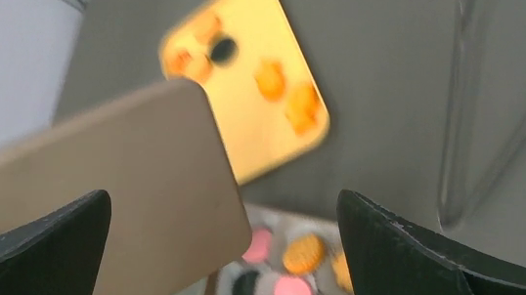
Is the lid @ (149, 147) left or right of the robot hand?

left

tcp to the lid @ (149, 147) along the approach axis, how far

98 mm

